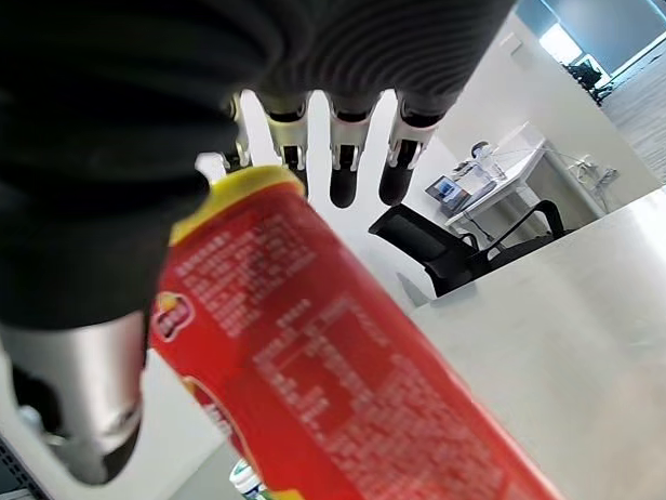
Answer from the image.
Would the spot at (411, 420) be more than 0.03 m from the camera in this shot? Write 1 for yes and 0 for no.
1
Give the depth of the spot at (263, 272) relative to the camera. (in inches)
2.9 in
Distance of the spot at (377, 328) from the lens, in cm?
7.5 cm
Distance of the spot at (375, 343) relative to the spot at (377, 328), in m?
0.003 m
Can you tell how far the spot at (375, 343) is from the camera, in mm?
73 mm
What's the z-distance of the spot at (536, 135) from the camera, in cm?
162.1 cm
